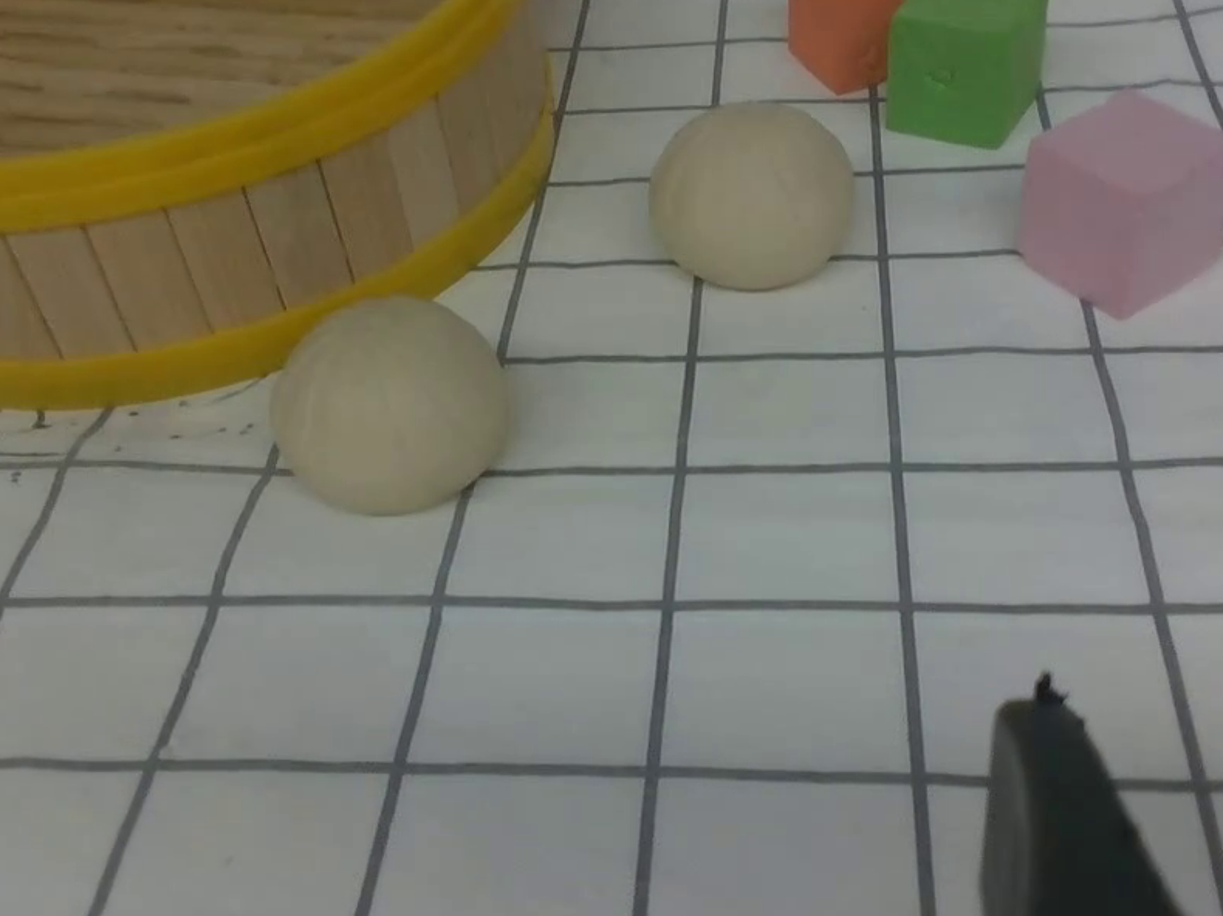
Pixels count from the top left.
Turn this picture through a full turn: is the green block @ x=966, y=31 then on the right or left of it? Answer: right
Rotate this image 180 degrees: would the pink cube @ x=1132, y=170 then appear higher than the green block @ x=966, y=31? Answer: yes
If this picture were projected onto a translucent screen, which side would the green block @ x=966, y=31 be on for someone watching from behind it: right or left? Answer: left
